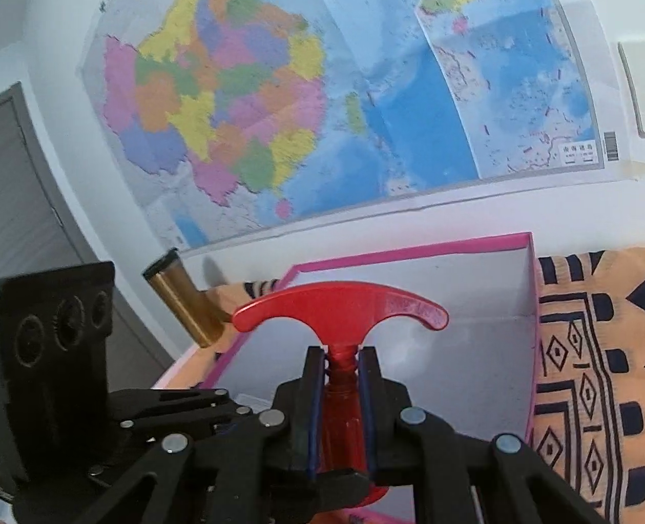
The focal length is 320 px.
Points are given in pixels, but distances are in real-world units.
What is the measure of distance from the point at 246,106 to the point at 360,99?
0.540 ft

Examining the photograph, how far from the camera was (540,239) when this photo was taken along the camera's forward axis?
269mm

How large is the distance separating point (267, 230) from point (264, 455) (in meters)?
0.45

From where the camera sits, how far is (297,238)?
0.47 meters

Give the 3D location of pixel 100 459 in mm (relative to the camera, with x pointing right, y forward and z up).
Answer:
(-91, 84, -77)

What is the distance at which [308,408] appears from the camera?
0.271ft

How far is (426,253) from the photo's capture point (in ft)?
0.97

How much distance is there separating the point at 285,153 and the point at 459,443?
382 millimetres

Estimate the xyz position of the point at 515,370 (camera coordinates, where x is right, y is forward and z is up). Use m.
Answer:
(0.177, 0.239, -0.099)

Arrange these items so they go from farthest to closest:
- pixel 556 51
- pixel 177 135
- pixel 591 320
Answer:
pixel 177 135 → pixel 591 320 → pixel 556 51

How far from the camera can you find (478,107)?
0.23 m

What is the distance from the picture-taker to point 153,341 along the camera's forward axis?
1385mm

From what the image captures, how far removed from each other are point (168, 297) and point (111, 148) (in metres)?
0.47

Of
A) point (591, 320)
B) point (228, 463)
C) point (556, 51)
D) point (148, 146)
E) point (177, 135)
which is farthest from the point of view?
point (148, 146)

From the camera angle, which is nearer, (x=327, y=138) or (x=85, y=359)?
(x=85, y=359)

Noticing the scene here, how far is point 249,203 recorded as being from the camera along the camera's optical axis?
0.48 meters

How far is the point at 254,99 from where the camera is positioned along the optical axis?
0.36 m

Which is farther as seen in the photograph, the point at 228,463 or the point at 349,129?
the point at 349,129

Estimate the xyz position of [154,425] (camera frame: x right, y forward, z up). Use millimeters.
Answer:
(-80, 118, -75)

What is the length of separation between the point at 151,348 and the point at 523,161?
162.8 centimetres

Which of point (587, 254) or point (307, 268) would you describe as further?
point (307, 268)

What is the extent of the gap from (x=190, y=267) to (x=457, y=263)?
2.185 feet

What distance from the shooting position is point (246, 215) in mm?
504
